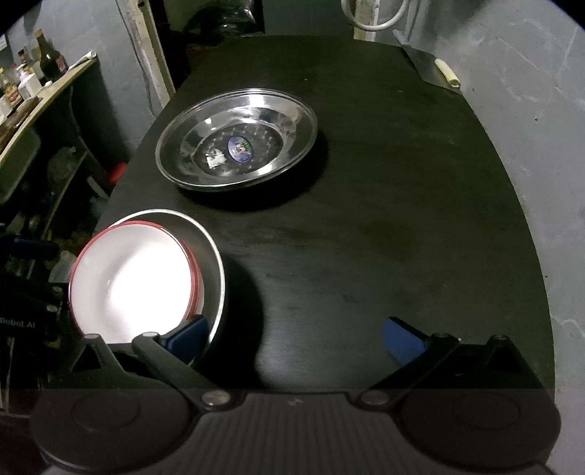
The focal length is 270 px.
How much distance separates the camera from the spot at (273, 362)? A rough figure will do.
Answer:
7 inches
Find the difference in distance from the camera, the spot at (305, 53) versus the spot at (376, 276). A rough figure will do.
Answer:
8 inches
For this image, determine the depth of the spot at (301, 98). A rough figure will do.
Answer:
13 inches
